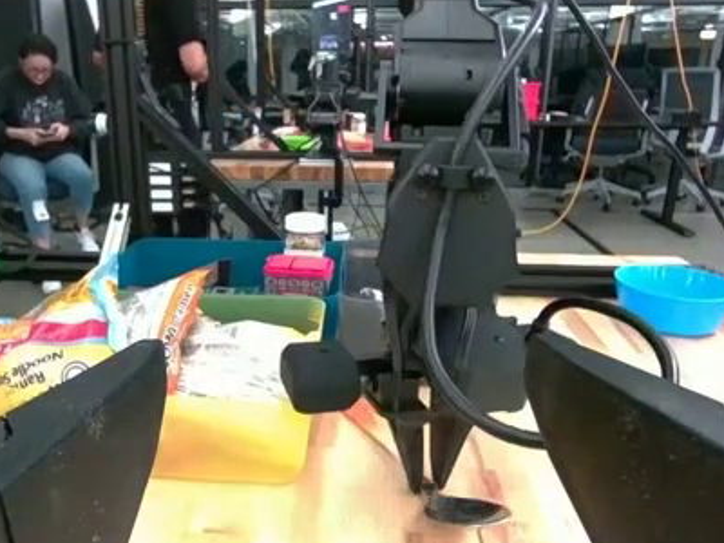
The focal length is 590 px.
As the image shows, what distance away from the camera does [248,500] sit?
0.374 meters

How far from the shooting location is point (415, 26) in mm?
341

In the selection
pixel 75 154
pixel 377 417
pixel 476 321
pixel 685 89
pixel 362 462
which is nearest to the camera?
pixel 476 321

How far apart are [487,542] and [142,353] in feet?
1.038

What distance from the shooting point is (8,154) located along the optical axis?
9.862 ft

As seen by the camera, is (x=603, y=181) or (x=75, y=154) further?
(x=603, y=181)

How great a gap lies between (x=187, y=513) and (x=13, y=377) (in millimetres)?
180

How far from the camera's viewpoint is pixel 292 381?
13.20 inches

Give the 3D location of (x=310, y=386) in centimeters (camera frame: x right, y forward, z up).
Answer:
(-3.0, 33.1, -6.5)

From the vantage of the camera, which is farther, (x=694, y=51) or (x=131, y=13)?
(x=694, y=51)

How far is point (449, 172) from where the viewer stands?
26.0 centimetres

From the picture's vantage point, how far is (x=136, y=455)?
89 millimetres

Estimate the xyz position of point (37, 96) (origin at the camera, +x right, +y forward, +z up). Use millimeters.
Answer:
(-1714, 2948, 923)

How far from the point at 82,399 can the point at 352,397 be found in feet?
0.891

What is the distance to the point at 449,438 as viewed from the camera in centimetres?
38.1

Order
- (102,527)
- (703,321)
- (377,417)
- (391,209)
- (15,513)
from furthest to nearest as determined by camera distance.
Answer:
(703,321), (377,417), (391,209), (102,527), (15,513)

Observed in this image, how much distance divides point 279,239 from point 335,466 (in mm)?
385

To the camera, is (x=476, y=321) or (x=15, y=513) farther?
(x=476, y=321)

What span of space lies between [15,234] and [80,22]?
10.237 ft

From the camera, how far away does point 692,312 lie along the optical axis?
0.637 meters

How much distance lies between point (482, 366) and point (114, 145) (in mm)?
570

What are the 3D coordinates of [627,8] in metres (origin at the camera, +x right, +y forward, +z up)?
(1.829, 4.264, 1.830)

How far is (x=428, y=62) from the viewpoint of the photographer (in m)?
0.321
